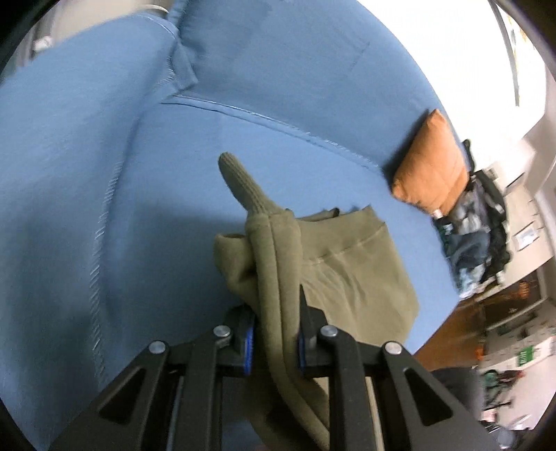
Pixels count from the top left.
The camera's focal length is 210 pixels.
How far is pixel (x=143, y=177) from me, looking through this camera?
262 millimetres
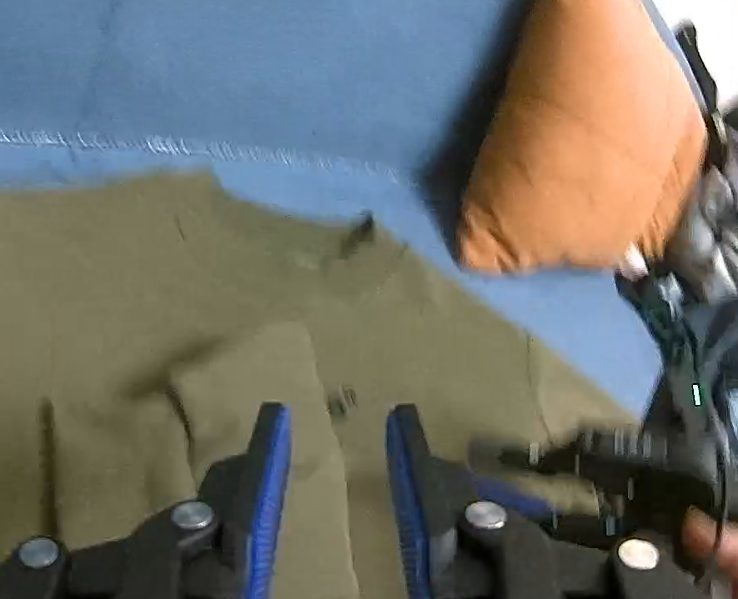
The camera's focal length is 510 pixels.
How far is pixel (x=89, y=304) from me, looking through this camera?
236 millimetres
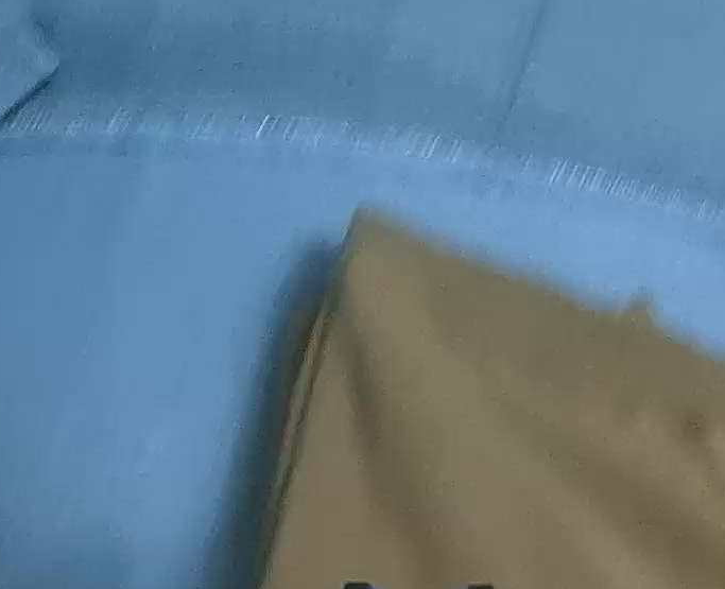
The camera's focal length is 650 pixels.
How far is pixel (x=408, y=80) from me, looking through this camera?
463 millimetres
